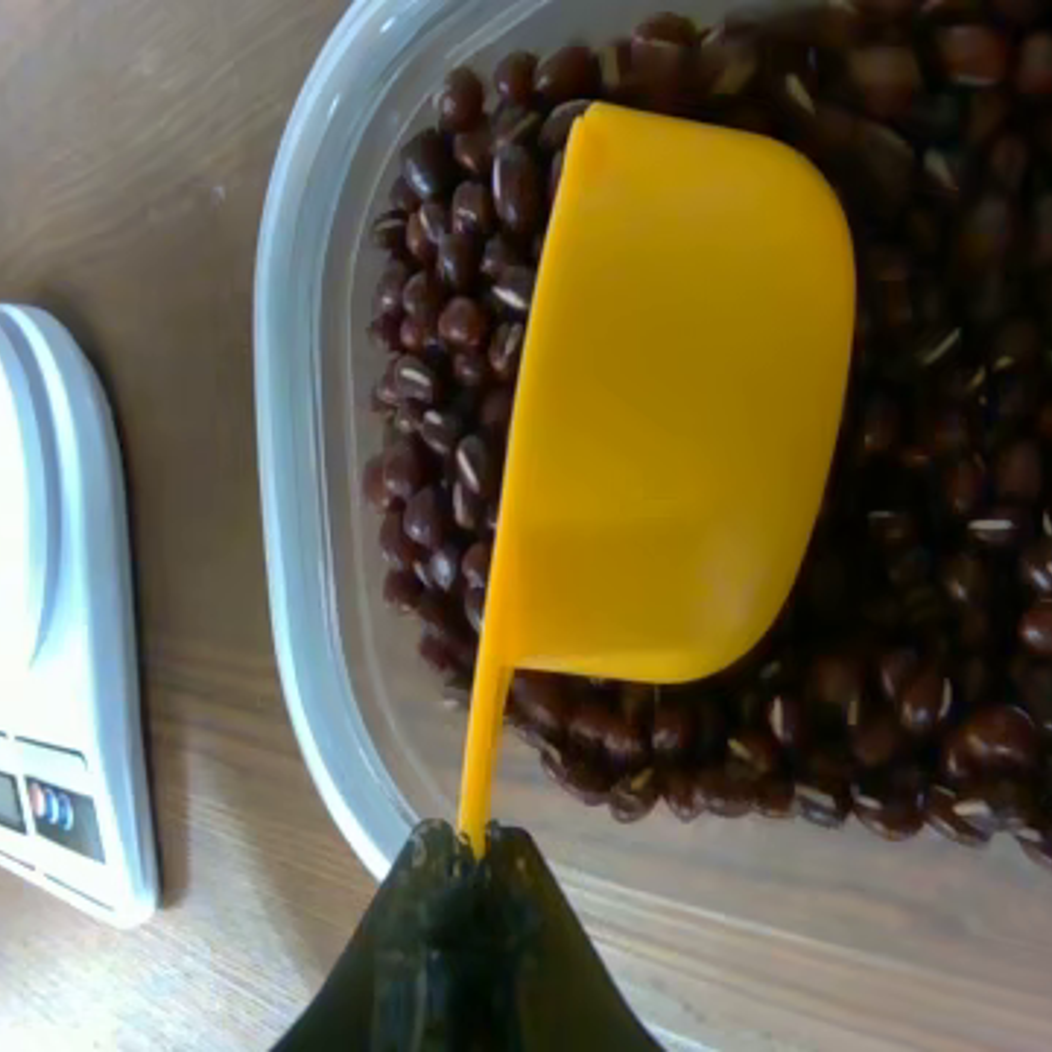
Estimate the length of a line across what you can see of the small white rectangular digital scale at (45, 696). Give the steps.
Actual size ≈ 21.6 cm
Opposite edges: (0, 305), (74, 905)
Size in the image = √((74 − 0)² + (905 − 305)²) = 605 px
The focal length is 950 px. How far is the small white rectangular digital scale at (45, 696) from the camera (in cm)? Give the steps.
Depth = focal length × actual size / size in the image = 950 × 21.6 / 605 = 33.9 cm
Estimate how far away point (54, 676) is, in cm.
32.1
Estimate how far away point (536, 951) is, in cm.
6.6
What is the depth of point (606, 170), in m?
0.092
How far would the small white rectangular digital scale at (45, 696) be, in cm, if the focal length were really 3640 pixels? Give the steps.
Depth = focal length × actual size / size in the image = 3640 × 21.6 / 605 = 130.0 cm
